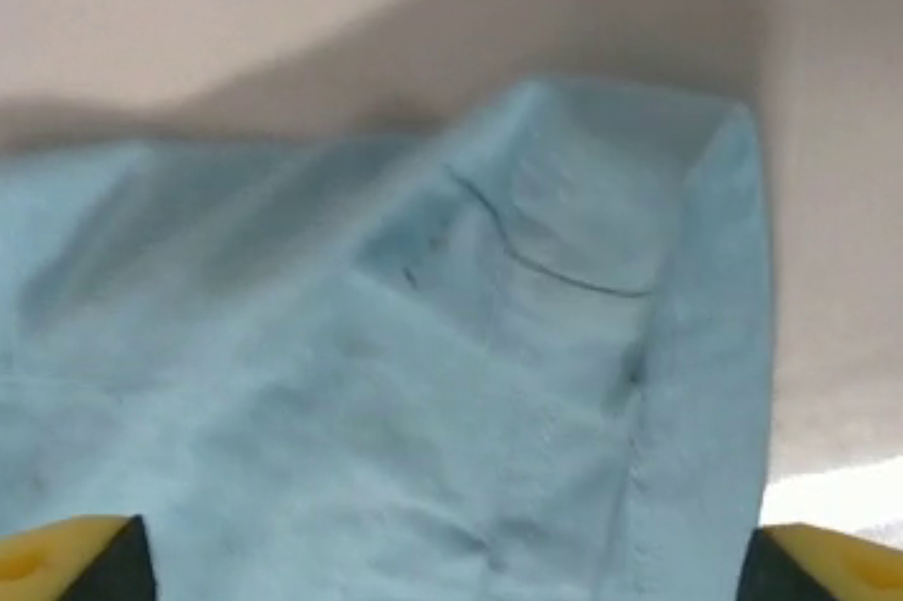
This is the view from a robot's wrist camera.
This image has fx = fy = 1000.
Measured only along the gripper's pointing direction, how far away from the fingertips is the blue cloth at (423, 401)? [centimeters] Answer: ~7.1cm
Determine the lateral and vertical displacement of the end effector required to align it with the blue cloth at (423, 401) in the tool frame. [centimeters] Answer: left: 0.4cm, down: 3.5cm
